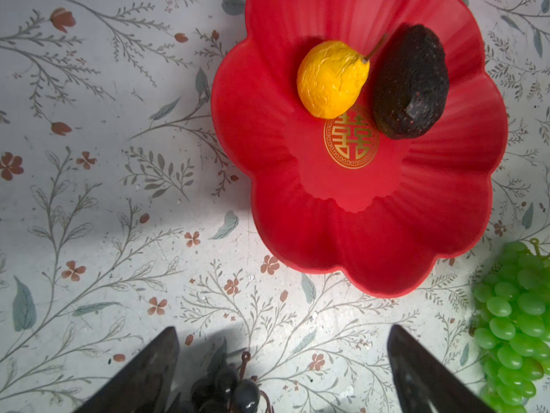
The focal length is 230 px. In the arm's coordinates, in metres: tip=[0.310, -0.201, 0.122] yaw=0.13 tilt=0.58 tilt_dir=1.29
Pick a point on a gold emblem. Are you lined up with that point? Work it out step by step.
Gold emblem: pixel (351, 139)
Spot straight below the gripper: (247, 278)
Error right in the picture ~ 0.100 m
Error up in the picture ~ 0.118 m
Picture right, in the arm's axes = (cos(yaw), sin(yaw)) = (cos(0.13), sin(0.13)) = (0.992, 0.130)
Picture up, in the arm's axes = (-sin(yaw), cos(yaw)) = (-0.130, 0.992)
Move = error right * picture right + error up * picture up = 0.100 * (0.992, 0.130) + 0.118 * (-0.130, 0.992) = (0.084, 0.130) m
New position = tip + move = (0.310, -0.201) + (0.084, 0.130) = (0.394, -0.071) m
Distance to move = sqrt(0.084**2 + 0.130**2) = 0.155 m
Lined up (within 0.02 m)? 0.155 >= 0.02, so no
